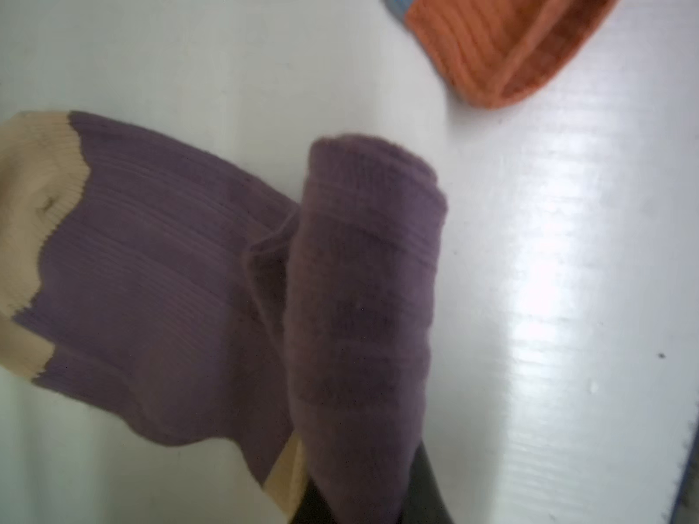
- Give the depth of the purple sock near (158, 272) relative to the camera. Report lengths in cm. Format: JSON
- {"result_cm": 11.2}
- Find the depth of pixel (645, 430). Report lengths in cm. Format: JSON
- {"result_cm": 7.7}
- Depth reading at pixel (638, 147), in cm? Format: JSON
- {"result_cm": 6.8}
